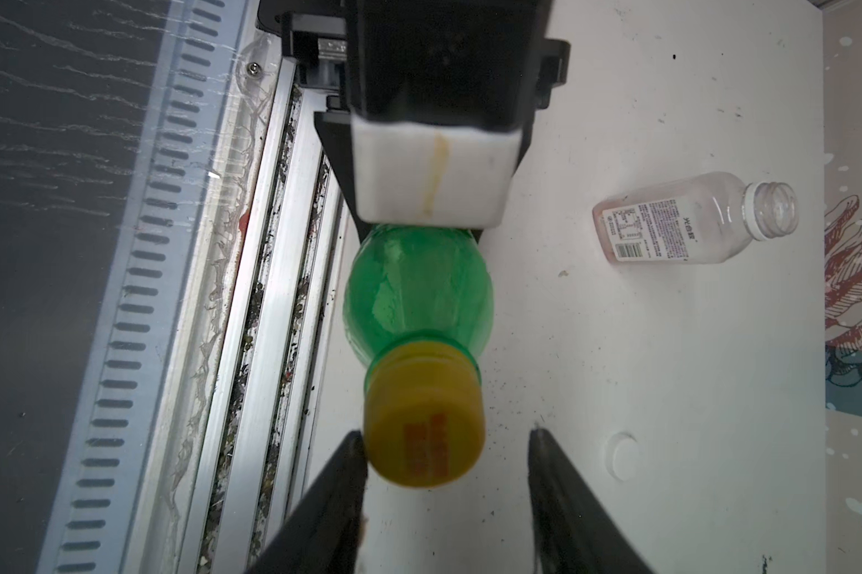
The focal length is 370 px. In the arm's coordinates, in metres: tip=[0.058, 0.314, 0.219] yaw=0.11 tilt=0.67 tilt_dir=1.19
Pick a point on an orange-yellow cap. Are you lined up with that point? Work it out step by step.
Orange-yellow cap: pixel (424, 426)
Spot straight below the gripper: (451, 449)
Gap right in the image ≈ -0.009 m
Gap up in the image ≈ 0.009 m
Image right, in the arm's axes = (cos(yaw), sin(yaw)) = (cos(0.11), sin(0.11)) = (0.994, 0.110)
Image up, in the arm's axes = (-sin(yaw), cos(yaw)) = (-0.110, 0.994)
Move = gap right × image right + gap up × image up = -0.009 × (0.994, 0.110) + 0.009 × (-0.110, 0.994) = (-0.010, 0.008) m
Goal = tip + move = (0.058, 0.314) + (-0.010, 0.008) = (0.048, 0.322) m
Distance to move = √((-0.010)² + 0.008²) = 0.013 m
Lined up (within 0.02 m)? 0.013 < 0.02, so yes
